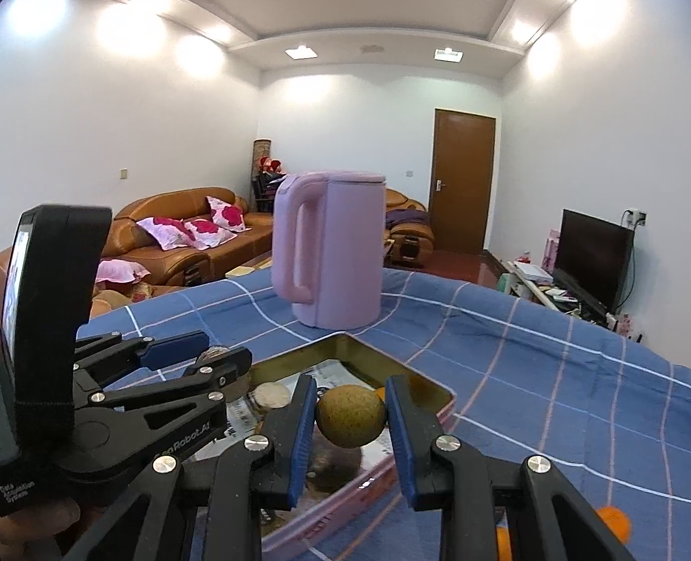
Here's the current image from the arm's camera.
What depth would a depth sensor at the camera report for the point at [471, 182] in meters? 3.88 metres
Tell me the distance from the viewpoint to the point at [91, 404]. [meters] 0.09 metres
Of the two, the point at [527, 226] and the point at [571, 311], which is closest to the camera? the point at [571, 311]
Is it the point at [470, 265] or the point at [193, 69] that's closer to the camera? the point at [193, 69]
